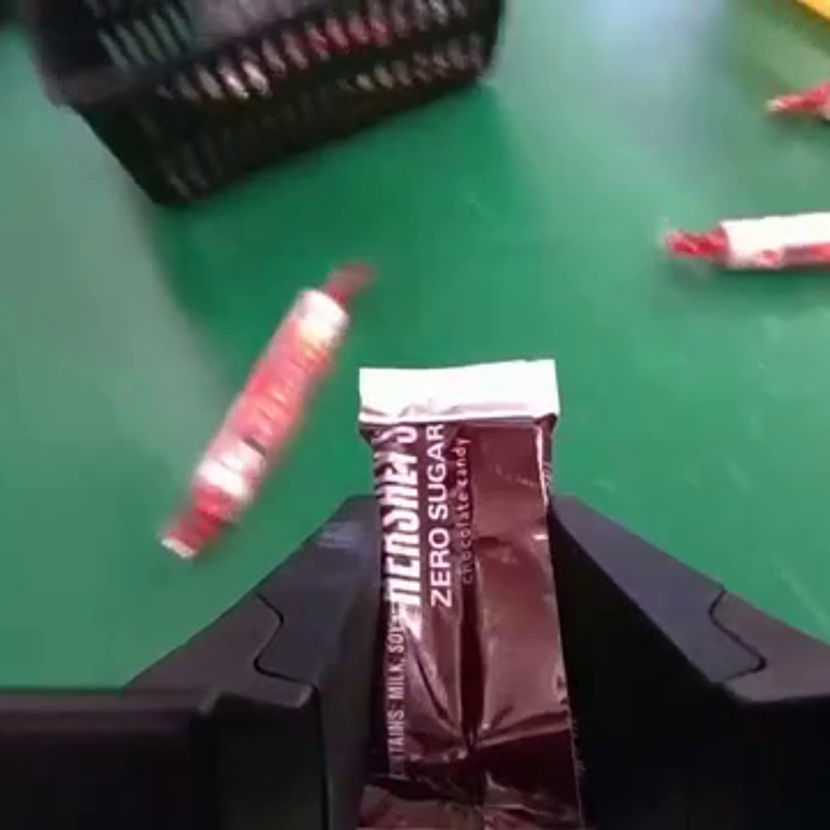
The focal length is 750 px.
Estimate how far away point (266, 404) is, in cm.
19.0
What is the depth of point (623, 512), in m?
0.169
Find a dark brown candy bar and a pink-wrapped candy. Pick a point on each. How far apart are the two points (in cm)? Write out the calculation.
Dark brown candy bar: pixel (457, 499), depth ≈ 10.4 cm
Pink-wrapped candy: pixel (263, 413), depth ≈ 18.9 cm
Difference in the image plane ≈ 4.5 cm
Depth difference = 18.9 - 10.4 = 8.5 cm
Distance = √(difference in the image plane² + depth difference²) = √(4.5² + 8.5²) = 9.6 cm
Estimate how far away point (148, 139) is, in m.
0.226
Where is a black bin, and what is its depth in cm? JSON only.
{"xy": [270, 68], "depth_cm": 22.6}
